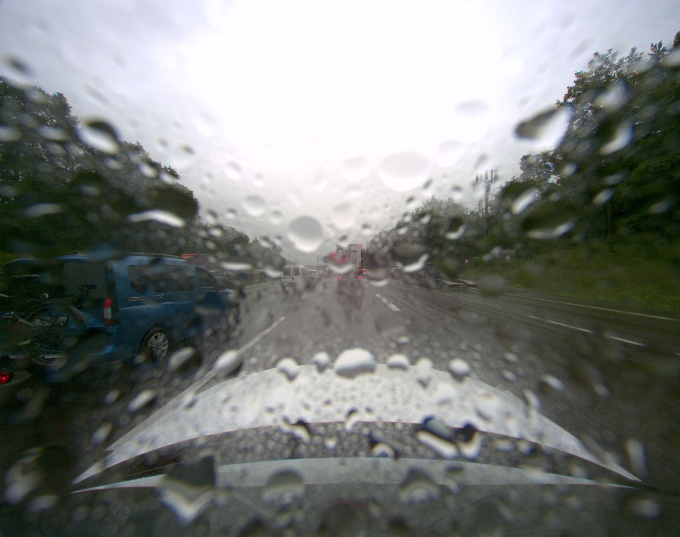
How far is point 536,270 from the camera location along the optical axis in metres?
20.3

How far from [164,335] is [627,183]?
22.3m

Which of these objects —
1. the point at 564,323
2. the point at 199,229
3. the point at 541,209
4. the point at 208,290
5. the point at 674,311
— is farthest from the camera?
the point at 199,229

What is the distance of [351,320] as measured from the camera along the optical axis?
2497cm

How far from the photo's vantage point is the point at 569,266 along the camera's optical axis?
1752 cm

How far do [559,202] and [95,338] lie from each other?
1337 inches

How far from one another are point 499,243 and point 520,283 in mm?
38005

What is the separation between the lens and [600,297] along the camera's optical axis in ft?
39.1

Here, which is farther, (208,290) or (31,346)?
(208,290)

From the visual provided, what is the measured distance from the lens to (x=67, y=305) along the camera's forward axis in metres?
2.77

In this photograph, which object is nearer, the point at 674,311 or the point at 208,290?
the point at 208,290

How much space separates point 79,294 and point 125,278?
585 mm

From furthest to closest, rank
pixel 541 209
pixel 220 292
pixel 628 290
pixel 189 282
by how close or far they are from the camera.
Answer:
pixel 541 209 > pixel 628 290 > pixel 220 292 > pixel 189 282

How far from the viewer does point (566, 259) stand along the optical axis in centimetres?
1868

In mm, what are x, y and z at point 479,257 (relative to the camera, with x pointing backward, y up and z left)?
(-48634, 1779, -25804)

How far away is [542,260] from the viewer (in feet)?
71.5

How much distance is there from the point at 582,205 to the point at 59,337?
35.5m

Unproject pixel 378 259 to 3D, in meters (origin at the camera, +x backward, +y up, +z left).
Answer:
(-25.06, 0.77, -3.30)

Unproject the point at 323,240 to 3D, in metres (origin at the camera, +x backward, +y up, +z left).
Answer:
(-24.95, 2.55, 2.08)

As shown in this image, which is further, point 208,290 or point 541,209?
point 541,209

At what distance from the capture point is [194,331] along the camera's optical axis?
16.1 ft

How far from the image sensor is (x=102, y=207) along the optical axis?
139 feet

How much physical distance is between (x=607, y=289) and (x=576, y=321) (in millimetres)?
8791
